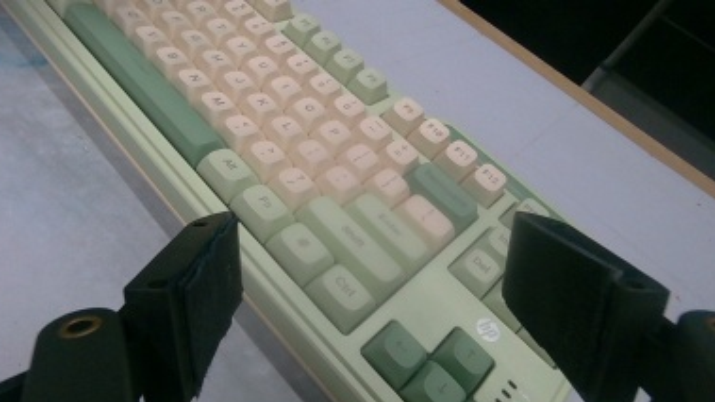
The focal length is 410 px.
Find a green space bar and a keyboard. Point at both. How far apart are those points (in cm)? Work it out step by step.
Green space bar: at (176, 117), depth ≈ 17.9 cm
Keyboard: at (265, 127), depth ≈ 19.4 cm
Offset in the image plane ≈ 3.6 cm
Depth offset = 19.4 − 17.9 = 1.5 cm
Distance = √(offset in the image plane² + depth offset²) = √(3.6² + 1.5²) = 3.9 cm
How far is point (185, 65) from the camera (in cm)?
20.2
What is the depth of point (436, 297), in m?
0.168
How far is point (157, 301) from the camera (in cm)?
6.6
